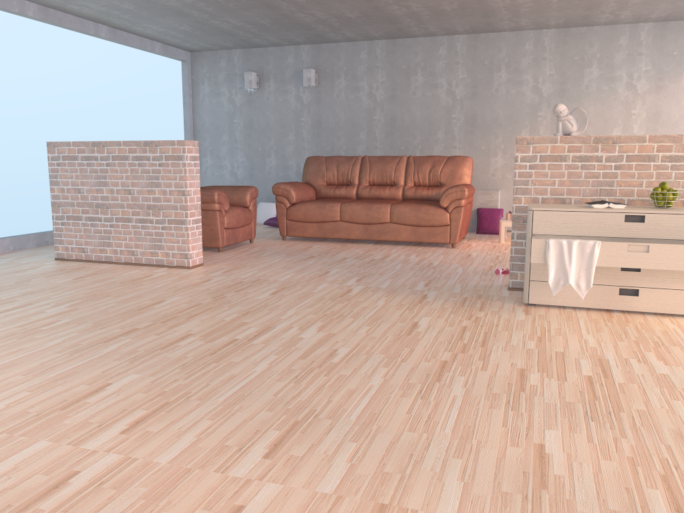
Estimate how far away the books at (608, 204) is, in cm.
361.4
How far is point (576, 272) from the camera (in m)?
3.330
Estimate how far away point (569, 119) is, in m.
3.885
